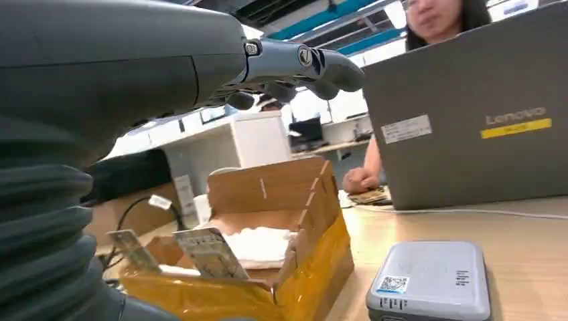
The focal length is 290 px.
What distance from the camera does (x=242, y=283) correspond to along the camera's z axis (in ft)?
0.71

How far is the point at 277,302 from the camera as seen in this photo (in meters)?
0.21

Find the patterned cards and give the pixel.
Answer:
[209, 253]

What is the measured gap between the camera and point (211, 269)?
0.23 metres

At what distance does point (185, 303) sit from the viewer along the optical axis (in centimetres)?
25.4

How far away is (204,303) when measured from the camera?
243 millimetres

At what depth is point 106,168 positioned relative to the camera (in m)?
0.92

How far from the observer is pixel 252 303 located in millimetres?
219
